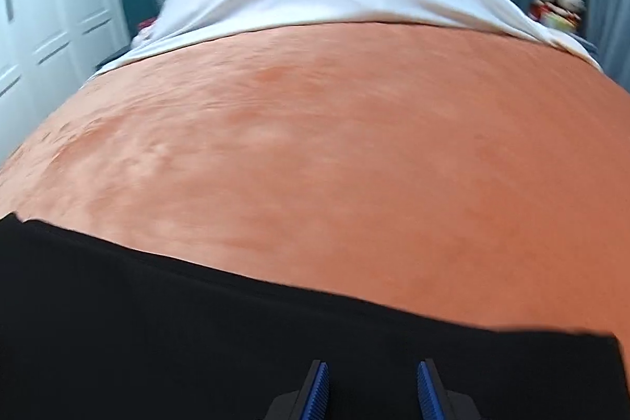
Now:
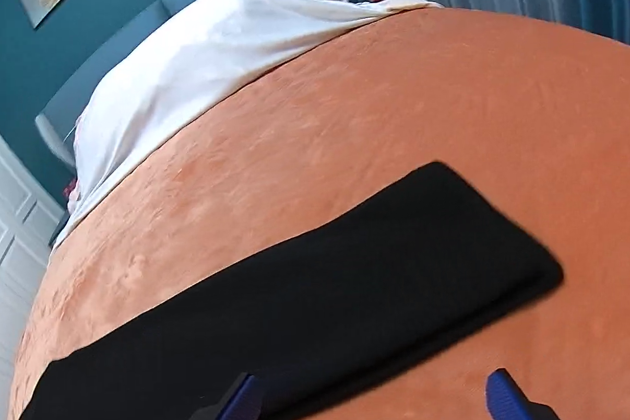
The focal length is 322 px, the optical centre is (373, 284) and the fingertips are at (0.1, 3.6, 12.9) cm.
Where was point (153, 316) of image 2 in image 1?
[141, 272]
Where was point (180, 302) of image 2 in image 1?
[192, 285]
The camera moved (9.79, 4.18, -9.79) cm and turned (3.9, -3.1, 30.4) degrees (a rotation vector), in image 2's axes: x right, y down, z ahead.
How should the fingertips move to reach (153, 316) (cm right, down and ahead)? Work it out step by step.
In image 1: (141, 272)
Lens distortion: too large to triangulate
Depth ≈ 27.1 cm
Right of the camera ≈ -22.5 cm
Down from the camera ≈ 3.3 cm
From the fingertips = (right, down, depth) − fingertips = (-22.5, 3.3, 27.1) − (0.1, 3.6, 12.9) = (-22.6, -0.3, 14.2) cm
Between the fingers? no
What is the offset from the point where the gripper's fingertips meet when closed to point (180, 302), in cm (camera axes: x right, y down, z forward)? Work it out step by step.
In image 1: (192, 285)
Lens distortion: large, but it mostly cancels out here
With the camera's turn undone = (192, 285) rotated by (-3.9, 3.1, -30.4) degrees = (242, 391)
Disparity in y = 391 − 302 = 89 px
Pixels from centre = 391 − 284 = 107 px
Depth = (focal length × move down − pixels from centre × move ahead) / disparity = (322 × 4.18 − 107 × (-9.79)) / 89 = (1345.96 − (-1047.53)) / 89 = 2393.49 / 89 = 26.9 cm
Right of the camera ≈ -18.6 cm
Down from the camera ≈ 1.7 cm
From the fingertips = (right, down, depth) − fingertips = (-18.6, 1.7, 26.9) − (0.1, 3.6, 12.9) = (-18.7, -1.9, 14.0) cm
Between the fingers? no
